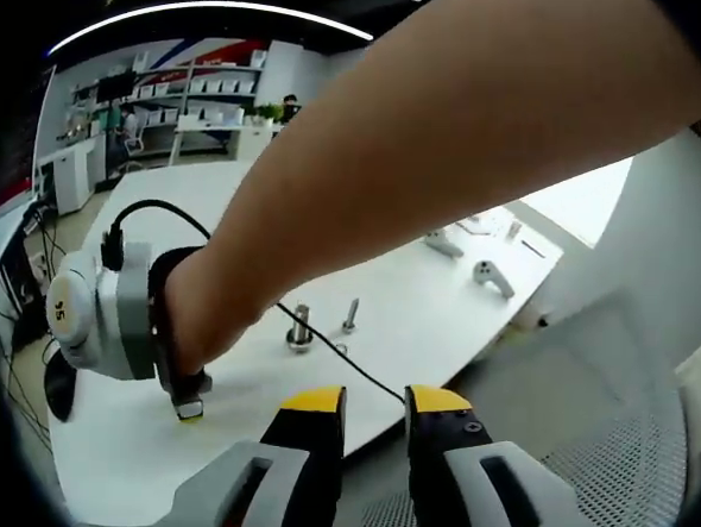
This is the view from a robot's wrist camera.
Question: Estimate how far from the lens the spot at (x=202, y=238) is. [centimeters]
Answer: about 48.2 cm

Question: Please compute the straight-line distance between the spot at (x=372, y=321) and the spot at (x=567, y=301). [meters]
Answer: about 2.581 m

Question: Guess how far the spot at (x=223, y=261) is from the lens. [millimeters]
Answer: about 98 mm

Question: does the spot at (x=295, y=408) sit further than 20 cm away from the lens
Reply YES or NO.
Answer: NO

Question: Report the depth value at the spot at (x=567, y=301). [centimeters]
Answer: about 182.1 cm

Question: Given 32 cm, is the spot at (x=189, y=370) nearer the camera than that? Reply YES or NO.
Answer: YES

